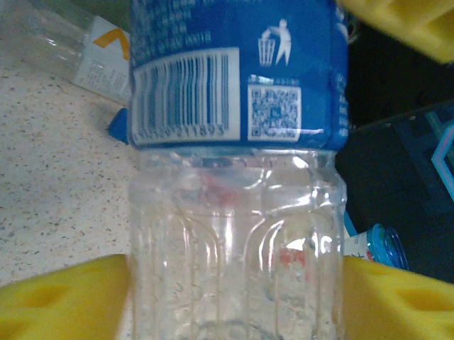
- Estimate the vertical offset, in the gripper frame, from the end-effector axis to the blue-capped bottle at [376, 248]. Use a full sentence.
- The up/down offset of the blue-capped bottle at [376, 248] from the tool axis, in the gripper's frame, is 222 millimeters down.
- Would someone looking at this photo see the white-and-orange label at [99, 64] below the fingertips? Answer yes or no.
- No.
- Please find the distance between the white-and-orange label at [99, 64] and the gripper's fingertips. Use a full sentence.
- Measured at the fingertips, my distance to the white-and-orange label at [99, 64] is 224 millimeters.
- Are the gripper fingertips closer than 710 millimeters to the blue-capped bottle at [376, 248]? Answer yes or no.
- Yes
